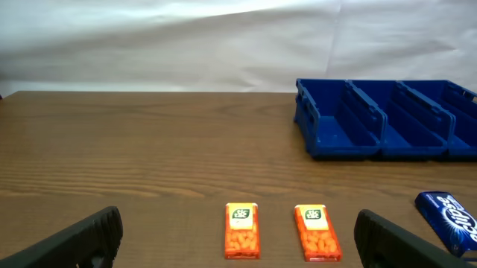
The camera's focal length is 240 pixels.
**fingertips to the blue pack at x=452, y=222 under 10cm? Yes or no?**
No

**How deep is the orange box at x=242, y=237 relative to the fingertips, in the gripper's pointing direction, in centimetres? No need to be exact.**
About 11cm along the axis.

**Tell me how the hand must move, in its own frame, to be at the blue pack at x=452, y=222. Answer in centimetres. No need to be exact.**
It's 23cm right, 13cm down and 14cm forward in the gripper's frame.

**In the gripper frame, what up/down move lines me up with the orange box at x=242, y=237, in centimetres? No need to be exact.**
Go 14cm down.

